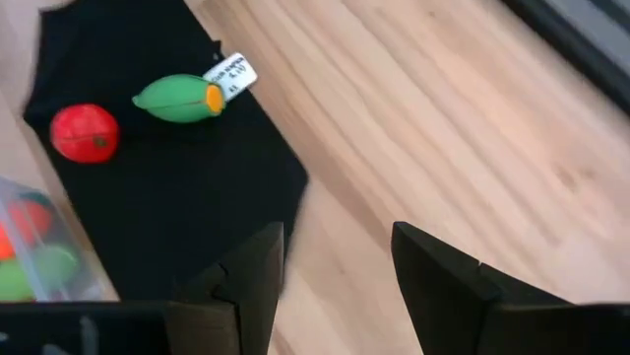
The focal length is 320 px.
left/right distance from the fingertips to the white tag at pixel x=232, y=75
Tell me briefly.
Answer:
From here, 96 mm left.
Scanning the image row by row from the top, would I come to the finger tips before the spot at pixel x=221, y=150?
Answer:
No.
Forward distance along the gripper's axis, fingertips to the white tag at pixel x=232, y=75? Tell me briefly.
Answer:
271 mm ahead.
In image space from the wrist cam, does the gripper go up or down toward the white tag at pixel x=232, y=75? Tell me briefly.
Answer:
Up, in the image.
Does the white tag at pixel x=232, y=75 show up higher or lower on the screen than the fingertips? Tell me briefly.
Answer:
The white tag at pixel x=232, y=75 is higher in the photo.
